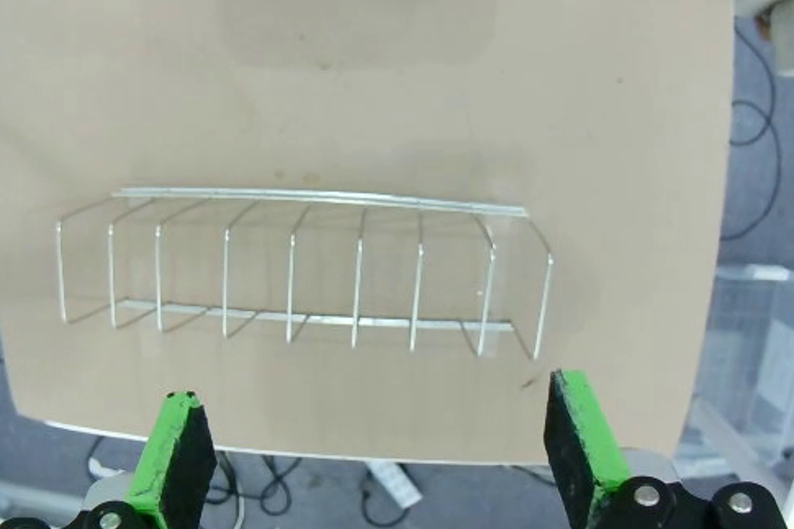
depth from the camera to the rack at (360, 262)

Maybe 421 millimeters.

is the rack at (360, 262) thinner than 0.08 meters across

No.

